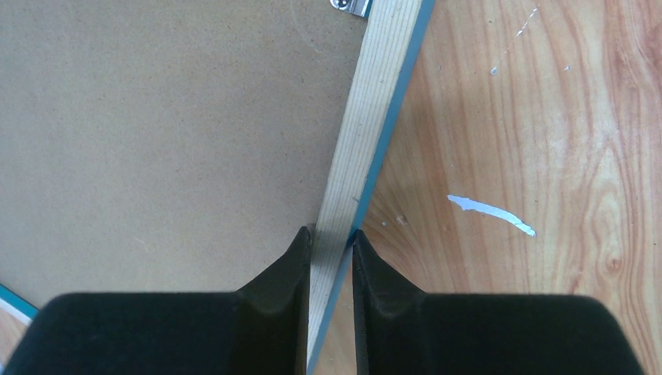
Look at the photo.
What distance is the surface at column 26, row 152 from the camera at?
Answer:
about 22.3 centimetres
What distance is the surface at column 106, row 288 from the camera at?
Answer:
about 24.1 centimetres
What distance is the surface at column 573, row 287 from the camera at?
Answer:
about 12.5 centimetres
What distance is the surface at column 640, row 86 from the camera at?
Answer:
about 9.8 centimetres
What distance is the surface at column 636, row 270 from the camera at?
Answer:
about 11.5 centimetres
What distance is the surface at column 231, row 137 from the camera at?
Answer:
about 15.8 centimetres
